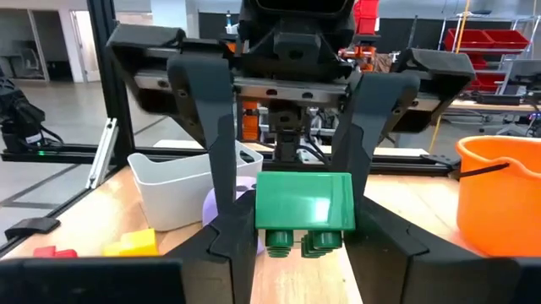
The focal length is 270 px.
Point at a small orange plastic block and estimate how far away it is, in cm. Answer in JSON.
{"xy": [136, 245], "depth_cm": 31.9}
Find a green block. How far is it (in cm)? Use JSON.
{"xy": [303, 199], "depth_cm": 9.0}
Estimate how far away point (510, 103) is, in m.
2.026
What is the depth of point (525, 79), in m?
2.744
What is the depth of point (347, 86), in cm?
15.3
